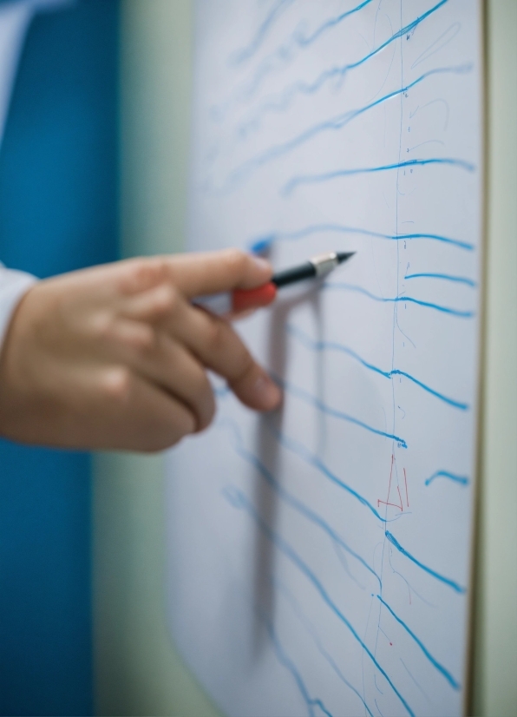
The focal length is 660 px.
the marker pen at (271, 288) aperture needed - 1 cm
